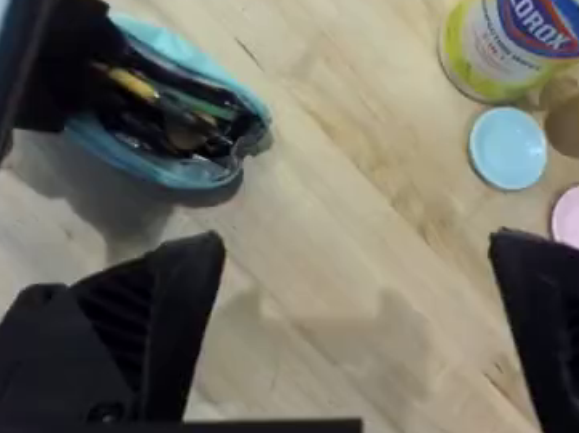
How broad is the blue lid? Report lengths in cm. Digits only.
7.5
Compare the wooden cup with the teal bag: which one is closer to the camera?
teal bag
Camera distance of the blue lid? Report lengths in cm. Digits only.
55.6
